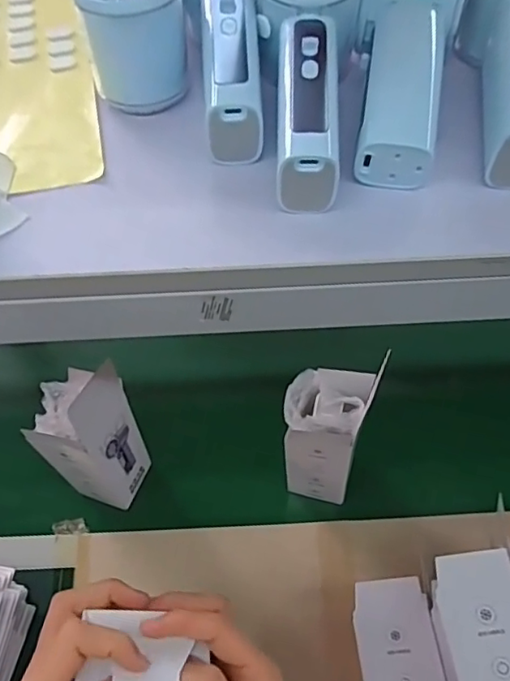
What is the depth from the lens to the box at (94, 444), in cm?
65.0
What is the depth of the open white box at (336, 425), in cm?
64.0
